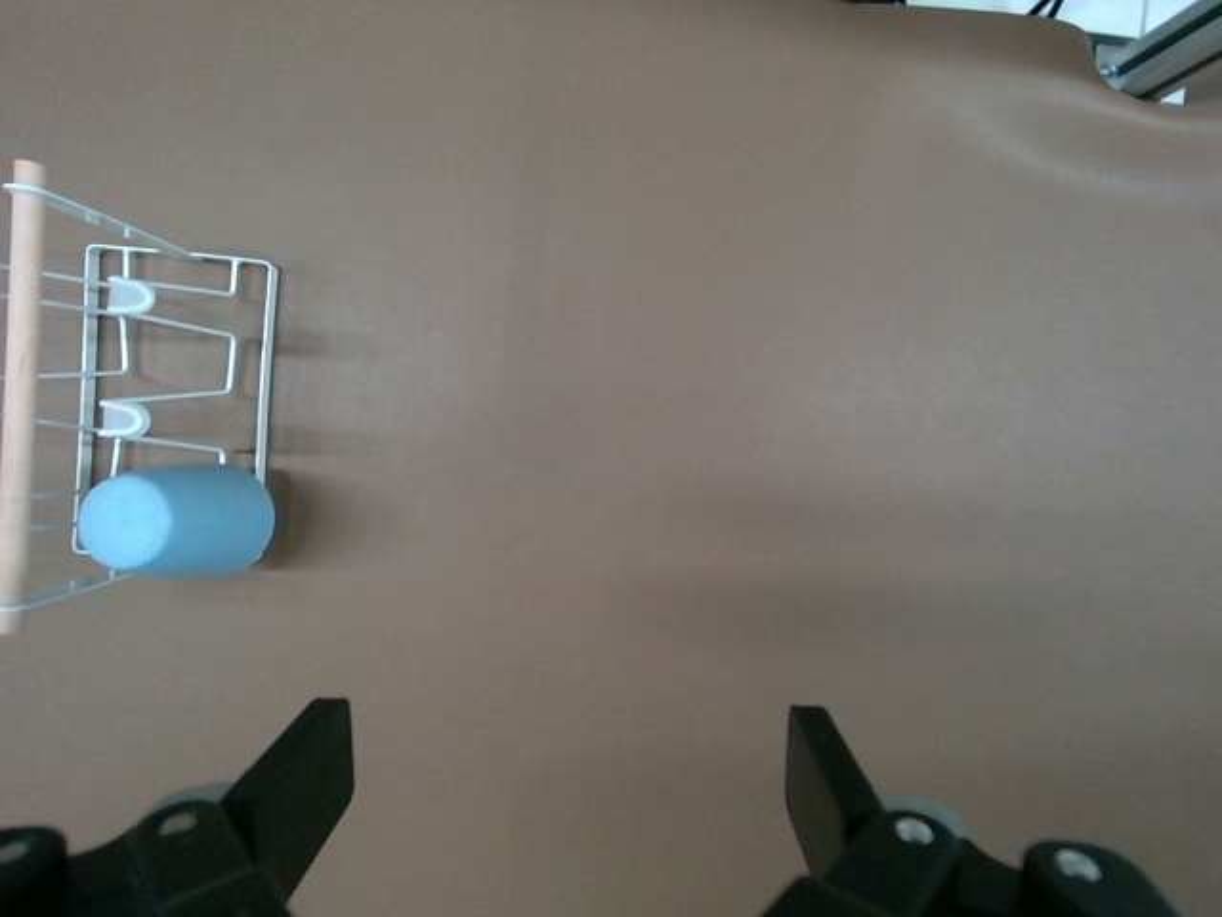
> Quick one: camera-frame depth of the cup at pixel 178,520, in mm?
415 mm
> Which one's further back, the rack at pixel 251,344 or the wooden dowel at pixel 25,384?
the rack
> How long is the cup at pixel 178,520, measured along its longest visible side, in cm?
11.5 cm
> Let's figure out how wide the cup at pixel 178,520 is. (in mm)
65 mm
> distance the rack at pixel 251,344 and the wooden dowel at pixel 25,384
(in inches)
7.0 in
